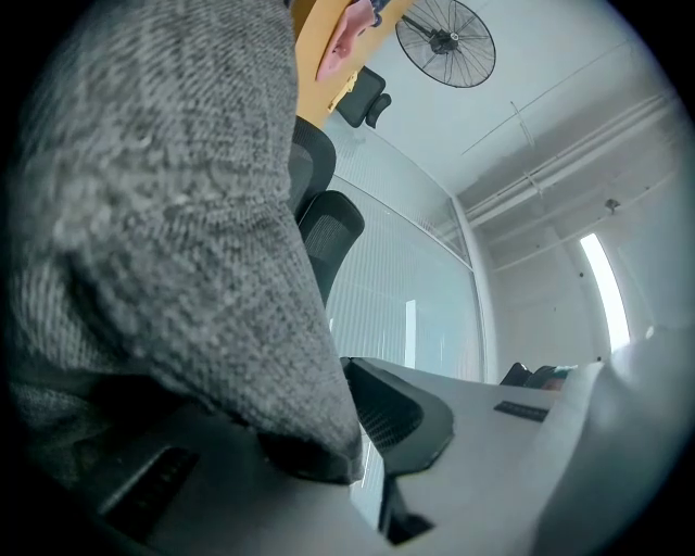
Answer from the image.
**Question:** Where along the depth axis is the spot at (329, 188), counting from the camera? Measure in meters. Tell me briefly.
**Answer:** 0.70 m from the camera.

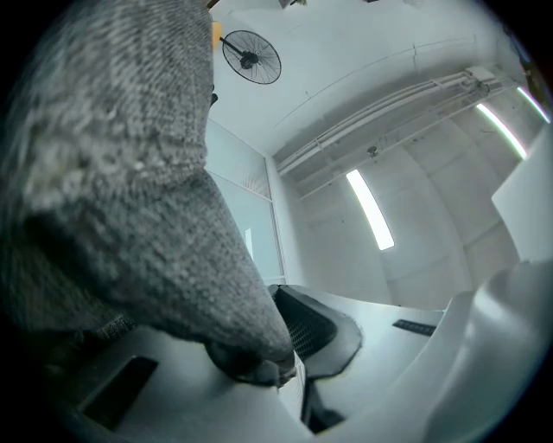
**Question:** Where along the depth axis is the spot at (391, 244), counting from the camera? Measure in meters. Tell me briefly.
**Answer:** 1.18 m from the camera.

